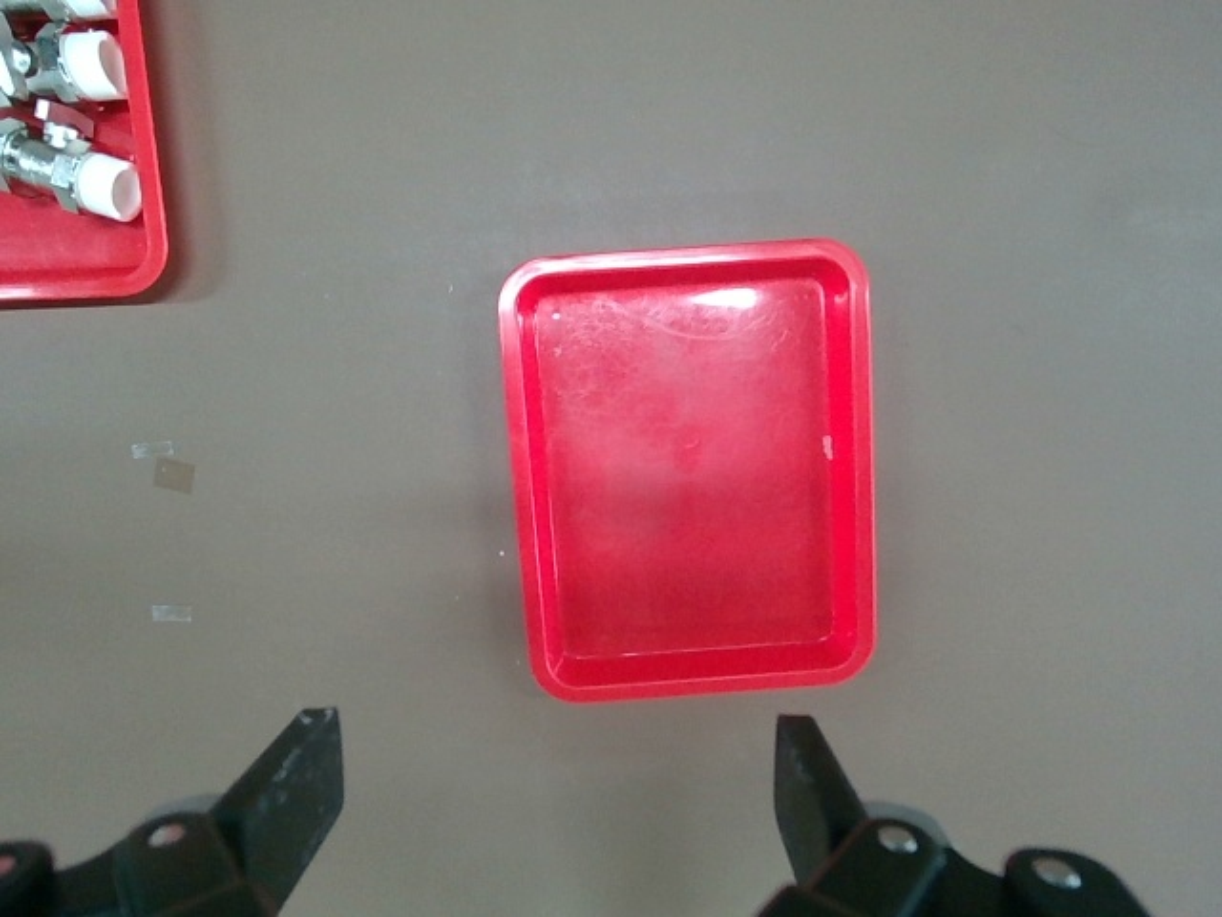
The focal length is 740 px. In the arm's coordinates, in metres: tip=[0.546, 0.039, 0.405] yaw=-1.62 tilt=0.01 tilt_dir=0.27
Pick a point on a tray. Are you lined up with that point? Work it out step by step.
Tray: pixel (690, 383)
Going straight down, the gripper lands at: (597, 481)
Offset right in the picture ≈ 0.070 m
Offset up in the picture ≈ 0.075 m
Picture right, in the arm's axes = (cos(yaw), sin(yaw)) = (cos(-1.62), sin(-1.62)) = (-0.049, -0.999)
Picture up, in the arm's axes = (-sin(yaw), cos(yaw)) = (0.999, -0.049)
Move = offset right × picture right + offset up × picture up = 0.070 × (-0.049, -0.999) + 0.075 × (0.999, -0.049) = (0.071, -0.074) m
Target = tip + move = (0.546, 0.039) + (0.071, -0.074) = (0.617, -0.035) m
Length of the move = √(0.071² + (-0.074)²) = 0.103 m
Lined up (within 0.02 m)? 0.103 ≥ 0.02, so no
